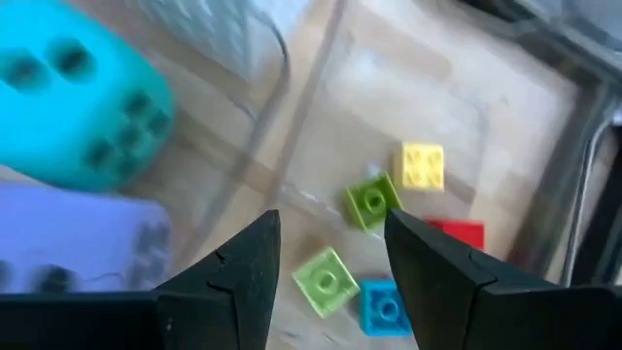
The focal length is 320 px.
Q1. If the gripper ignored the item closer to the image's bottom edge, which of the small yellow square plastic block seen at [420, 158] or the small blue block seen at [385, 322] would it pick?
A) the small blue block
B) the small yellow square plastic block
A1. B

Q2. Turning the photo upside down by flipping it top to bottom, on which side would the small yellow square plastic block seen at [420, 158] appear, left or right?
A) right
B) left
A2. A

